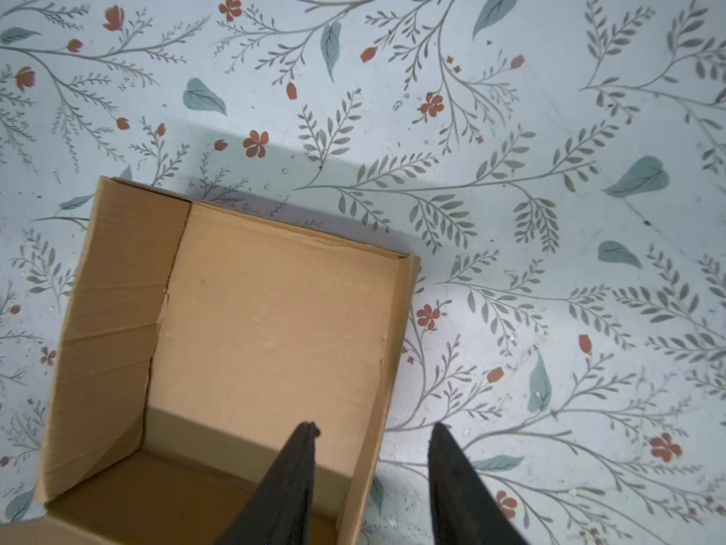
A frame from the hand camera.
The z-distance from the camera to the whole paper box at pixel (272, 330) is 18.8 cm.
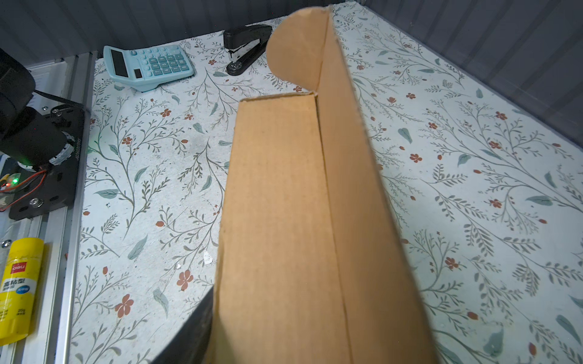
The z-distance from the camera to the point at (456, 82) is 40.3 cm.
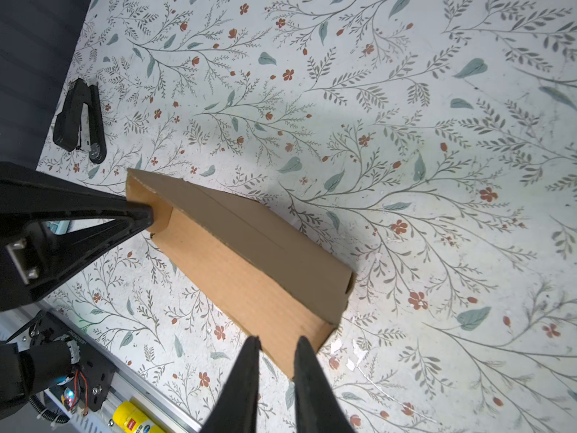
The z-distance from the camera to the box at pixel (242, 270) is 16.8 cm.
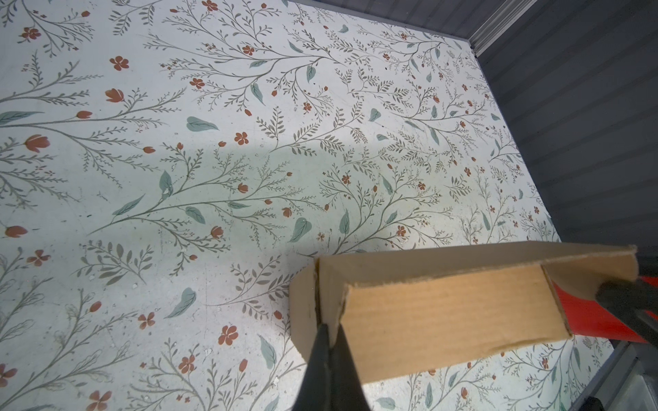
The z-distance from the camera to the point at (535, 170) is 57.7 cm.
